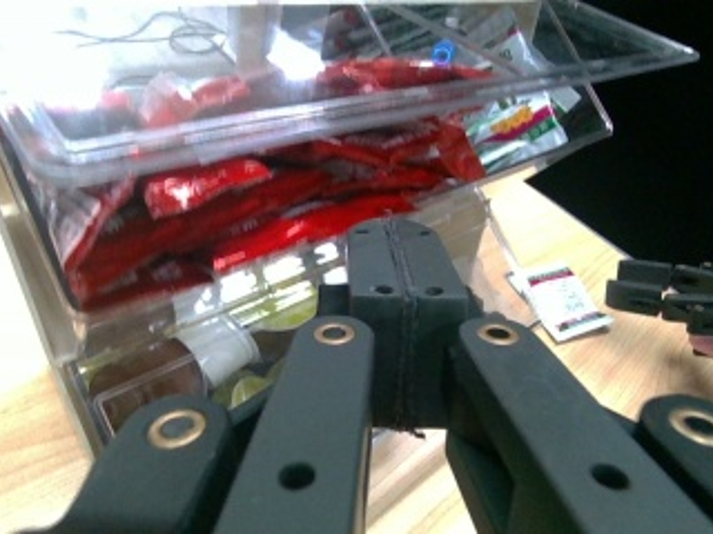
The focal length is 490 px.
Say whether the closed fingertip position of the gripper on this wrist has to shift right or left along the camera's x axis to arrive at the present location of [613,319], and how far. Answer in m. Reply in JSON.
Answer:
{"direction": "right", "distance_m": 0.238}

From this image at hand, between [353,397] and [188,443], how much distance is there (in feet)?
0.068

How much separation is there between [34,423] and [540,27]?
0.359m

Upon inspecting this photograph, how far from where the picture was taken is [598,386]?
402 mm

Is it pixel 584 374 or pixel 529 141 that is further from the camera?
pixel 584 374

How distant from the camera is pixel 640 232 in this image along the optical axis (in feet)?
4.173

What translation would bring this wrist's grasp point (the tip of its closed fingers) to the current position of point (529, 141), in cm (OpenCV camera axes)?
(7.0, -6.1, 11.3)

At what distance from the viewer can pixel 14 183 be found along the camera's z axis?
11.9cm

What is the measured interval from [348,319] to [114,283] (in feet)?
0.174

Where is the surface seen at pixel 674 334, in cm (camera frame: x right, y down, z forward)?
(31.0, 6.7, 46.9)

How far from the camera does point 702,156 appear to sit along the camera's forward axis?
1067 mm

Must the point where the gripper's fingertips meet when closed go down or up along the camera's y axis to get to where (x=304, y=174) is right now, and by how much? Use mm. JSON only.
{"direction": "up", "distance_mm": 26}

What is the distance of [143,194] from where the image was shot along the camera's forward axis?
0.096m

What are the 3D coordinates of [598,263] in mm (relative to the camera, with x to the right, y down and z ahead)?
(262, -4, 522)

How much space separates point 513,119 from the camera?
22.7 centimetres

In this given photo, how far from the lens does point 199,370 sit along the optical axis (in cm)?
23.4

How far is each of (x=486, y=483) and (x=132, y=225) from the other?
0.081m

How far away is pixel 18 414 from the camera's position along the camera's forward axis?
0.280 metres

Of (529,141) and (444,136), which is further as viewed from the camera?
(529,141)

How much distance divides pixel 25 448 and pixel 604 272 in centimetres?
52.2

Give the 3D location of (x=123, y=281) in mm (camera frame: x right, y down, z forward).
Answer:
(-49, 3, 102)

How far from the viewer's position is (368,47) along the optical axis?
198 mm

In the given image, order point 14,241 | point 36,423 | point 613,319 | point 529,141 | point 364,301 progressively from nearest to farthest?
point 364,301
point 14,241
point 529,141
point 36,423
point 613,319

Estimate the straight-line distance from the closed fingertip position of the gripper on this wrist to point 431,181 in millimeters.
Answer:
63

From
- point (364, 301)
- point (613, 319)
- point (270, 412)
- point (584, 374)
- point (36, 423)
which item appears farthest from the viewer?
point (613, 319)

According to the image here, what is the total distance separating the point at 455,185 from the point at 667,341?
1.326 ft

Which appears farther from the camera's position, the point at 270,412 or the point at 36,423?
the point at 36,423
